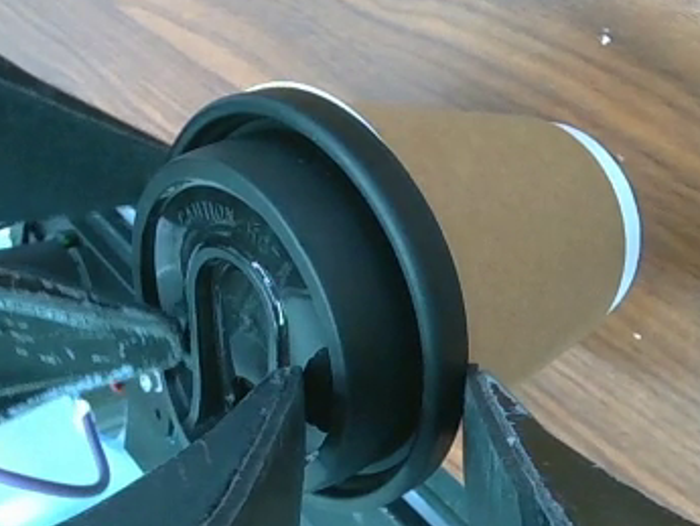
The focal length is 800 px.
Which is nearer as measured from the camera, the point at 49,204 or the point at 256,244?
the point at 256,244

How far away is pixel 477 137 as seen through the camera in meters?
0.169

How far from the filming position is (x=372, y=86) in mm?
270

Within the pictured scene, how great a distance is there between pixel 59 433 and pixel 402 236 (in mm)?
474

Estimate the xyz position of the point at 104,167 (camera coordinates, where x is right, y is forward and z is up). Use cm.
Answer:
(-6.1, 20.2, 2.3)

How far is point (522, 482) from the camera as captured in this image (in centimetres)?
9.1

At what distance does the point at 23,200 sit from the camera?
0.672ft

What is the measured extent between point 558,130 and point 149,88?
0.783ft

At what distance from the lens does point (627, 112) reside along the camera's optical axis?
202 mm

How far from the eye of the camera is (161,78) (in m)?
0.371

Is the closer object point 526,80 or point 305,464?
point 305,464

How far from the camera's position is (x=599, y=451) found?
0.229 meters

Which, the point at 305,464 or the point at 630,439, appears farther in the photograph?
the point at 630,439

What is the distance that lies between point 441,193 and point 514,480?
6.5cm

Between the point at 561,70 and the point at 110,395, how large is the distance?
35.7 centimetres

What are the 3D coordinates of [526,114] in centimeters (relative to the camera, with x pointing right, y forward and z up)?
(5.0, 22.5, 4.2)

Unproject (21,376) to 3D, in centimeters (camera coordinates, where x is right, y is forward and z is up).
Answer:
(-6.8, 16.9, -2.4)

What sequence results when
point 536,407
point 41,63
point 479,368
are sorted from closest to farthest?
point 479,368
point 536,407
point 41,63

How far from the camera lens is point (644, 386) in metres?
0.213

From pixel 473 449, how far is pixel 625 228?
8.9cm

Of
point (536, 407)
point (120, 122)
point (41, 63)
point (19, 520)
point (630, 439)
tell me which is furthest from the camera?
point (19, 520)

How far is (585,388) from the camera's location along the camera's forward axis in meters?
0.228

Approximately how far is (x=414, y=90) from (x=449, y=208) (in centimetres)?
12.0
